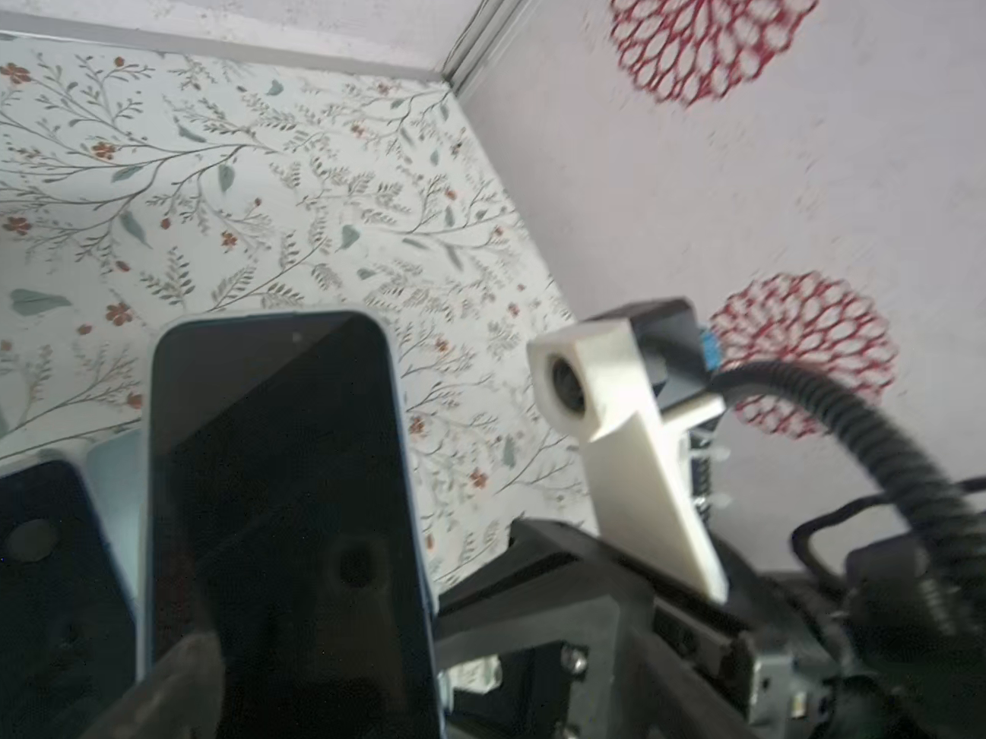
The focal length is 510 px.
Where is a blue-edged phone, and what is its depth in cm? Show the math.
Location: (283, 544)
Opposite edges: (149, 592), (421, 564)
Apparent size = √((421 − 149)² + (592 − 564)²) = 273 px
Physical size ≈ 7.1 cm
Depth = focal length × physical size / apparent size = 510 × 7.1 / 273 = 13.3 cm
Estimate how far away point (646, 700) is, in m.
0.094
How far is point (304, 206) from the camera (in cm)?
47.3
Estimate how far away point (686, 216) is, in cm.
59.8
